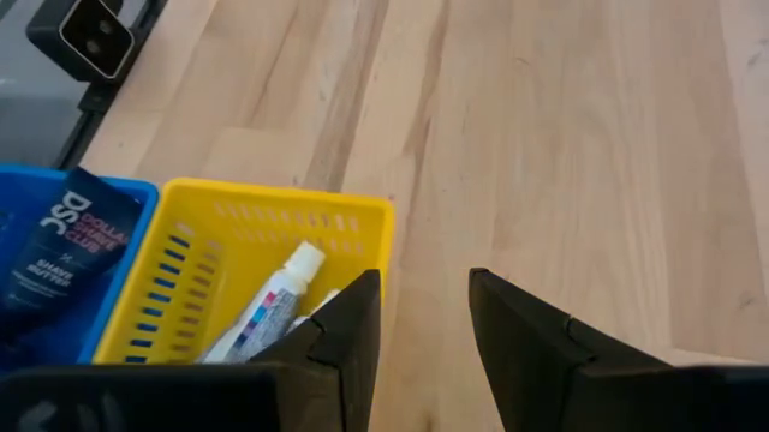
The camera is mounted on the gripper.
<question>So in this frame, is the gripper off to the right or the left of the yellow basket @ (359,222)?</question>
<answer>right</answer>
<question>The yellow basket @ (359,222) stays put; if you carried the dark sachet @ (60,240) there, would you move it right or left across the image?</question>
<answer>right</answer>
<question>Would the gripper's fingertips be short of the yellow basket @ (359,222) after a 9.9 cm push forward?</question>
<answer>No.</answer>
